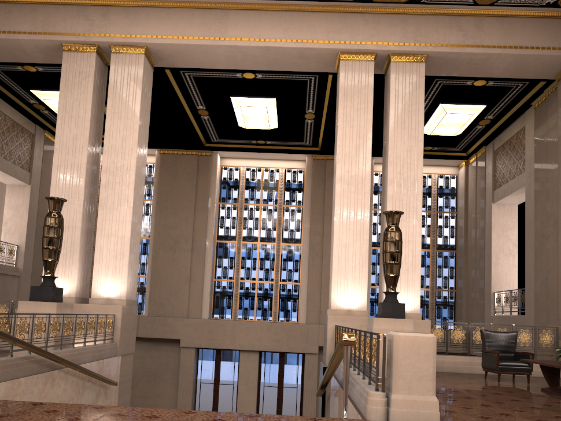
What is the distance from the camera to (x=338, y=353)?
522cm

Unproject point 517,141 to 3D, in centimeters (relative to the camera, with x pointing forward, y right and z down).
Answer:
(1378, 626, -179)

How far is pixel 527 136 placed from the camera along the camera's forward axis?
13020 millimetres

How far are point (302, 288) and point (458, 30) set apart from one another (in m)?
8.99

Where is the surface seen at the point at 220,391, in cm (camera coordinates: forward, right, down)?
(1607, -197, 587)

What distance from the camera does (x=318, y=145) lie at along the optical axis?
1693 cm

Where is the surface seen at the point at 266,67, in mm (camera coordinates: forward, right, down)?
(11653, -300, -3129)

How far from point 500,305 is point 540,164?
13.6 ft

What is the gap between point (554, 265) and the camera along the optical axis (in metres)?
11.0

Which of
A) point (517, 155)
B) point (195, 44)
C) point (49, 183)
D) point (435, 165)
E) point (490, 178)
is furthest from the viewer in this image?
point (435, 165)

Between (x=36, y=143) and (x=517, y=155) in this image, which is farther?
(x=36, y=143)

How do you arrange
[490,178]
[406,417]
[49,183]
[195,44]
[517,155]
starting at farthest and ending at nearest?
[49,183], [490,178], [517,155], [195,44], [406,417]

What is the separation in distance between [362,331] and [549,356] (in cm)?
598

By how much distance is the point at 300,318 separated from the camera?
16.4 metres

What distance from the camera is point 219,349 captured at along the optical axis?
16.3 meters

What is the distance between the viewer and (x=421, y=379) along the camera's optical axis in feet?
14.7

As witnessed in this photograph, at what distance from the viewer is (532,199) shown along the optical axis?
12.4 m

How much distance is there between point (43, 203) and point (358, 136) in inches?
424

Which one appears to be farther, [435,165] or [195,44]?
[435,165]

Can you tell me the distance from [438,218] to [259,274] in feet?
21.1

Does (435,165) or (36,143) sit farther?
(435,165)

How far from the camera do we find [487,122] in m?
14.5

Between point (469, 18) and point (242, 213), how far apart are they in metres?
9.52
